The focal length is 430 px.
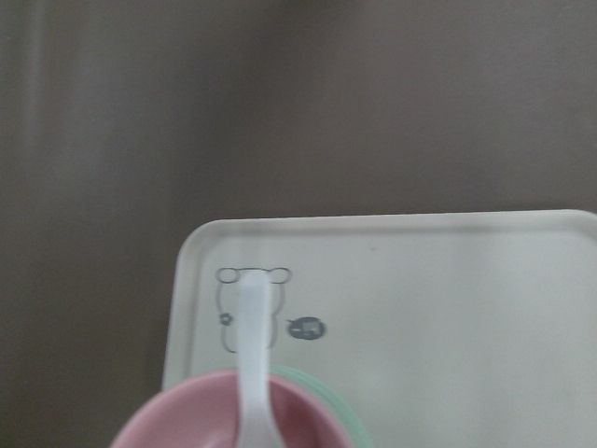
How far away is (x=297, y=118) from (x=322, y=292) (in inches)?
5.65

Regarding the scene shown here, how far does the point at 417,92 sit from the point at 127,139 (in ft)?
0.842

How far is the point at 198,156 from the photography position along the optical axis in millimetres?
370

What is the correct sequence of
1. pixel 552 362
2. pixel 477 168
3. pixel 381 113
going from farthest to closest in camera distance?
pixel 381 113 > pixel 477 168 > pixel 552 362

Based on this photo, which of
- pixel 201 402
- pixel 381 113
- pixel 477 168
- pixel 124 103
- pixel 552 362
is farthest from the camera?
pixel 124 103

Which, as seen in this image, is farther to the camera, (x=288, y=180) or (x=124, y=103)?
(x=124, y=103)

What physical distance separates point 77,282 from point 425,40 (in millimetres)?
351

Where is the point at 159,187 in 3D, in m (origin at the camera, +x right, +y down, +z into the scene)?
(-0.122, -0.031, 0.373)

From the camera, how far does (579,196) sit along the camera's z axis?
285 mm

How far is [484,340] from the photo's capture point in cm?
27.9

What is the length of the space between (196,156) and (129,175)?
66 millimetres

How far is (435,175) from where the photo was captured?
0.313 metres

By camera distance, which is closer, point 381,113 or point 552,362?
point 552,362

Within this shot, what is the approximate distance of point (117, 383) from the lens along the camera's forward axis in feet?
1.117

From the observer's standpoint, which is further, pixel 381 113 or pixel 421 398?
pixel 381 113

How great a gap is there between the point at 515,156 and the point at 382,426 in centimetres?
20.5

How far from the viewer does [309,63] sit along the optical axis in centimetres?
36.2

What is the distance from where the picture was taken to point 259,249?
334 millimetres

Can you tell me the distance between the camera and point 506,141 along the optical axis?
0.305 m

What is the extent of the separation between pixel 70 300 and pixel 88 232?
5.9cm

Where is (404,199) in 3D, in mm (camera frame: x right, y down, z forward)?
(76, -17, 315)

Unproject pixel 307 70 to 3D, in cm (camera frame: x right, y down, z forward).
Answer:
(0.6, -12.7, 36.1)

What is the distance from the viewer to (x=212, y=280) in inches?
13.32
